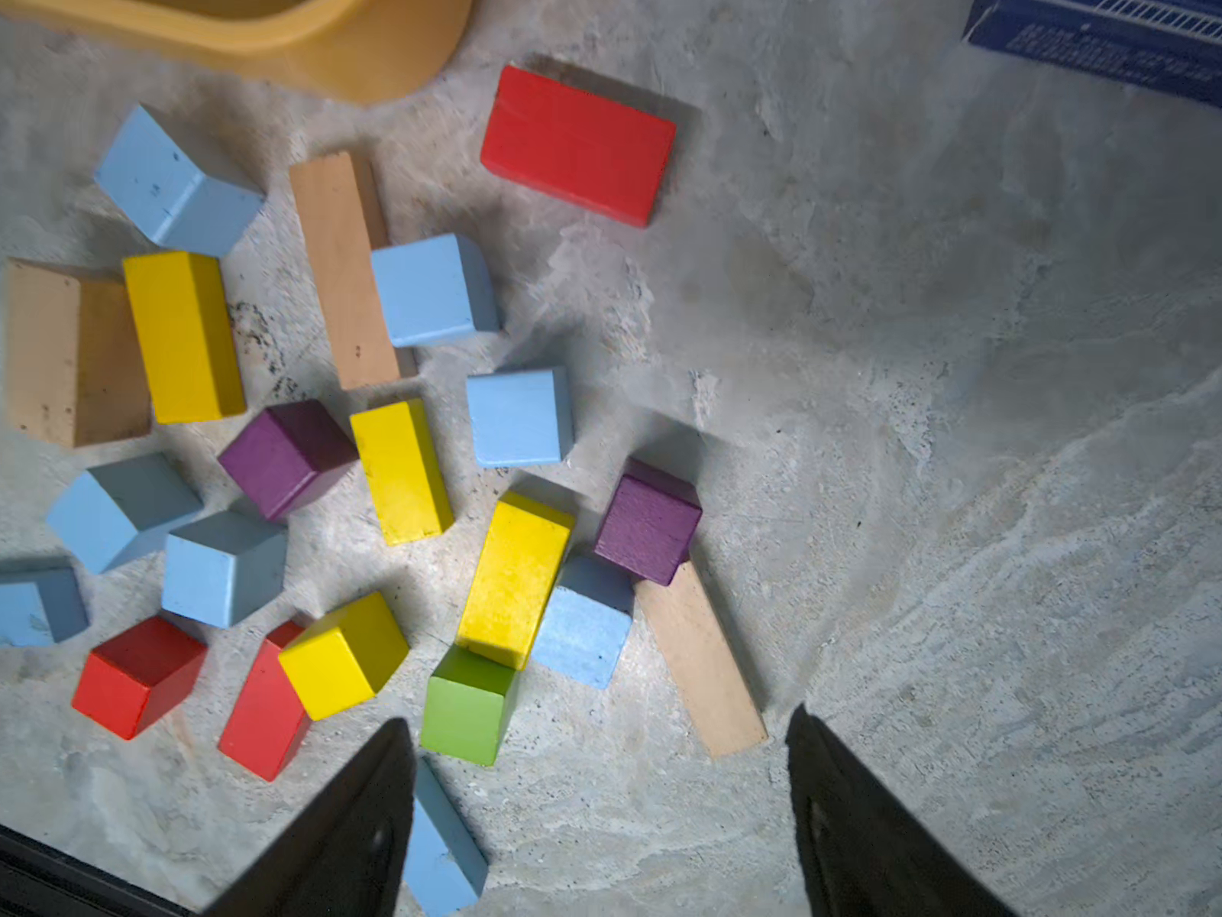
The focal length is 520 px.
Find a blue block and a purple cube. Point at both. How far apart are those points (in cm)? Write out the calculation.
Blue block: at (172, 179), depth ≈ 16.9 cm
Purple cube: at (650, 520), depth ≈ 17.3 cm
Gap in the image plane ≈ 19.0 cm
Depth gap = 17.3 − 16.9 = 0.4 cm
Total distance = √(gap in the image plane² + depth gap²) = √(19.0² + 0.4²) = 19.0 cm
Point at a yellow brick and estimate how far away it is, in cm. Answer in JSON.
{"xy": [176, 294], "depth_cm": 19.2}
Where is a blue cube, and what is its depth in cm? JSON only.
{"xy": [126, 501], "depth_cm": 19.7}
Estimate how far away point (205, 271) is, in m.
0.195
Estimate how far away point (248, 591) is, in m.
0.204
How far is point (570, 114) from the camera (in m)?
0.166
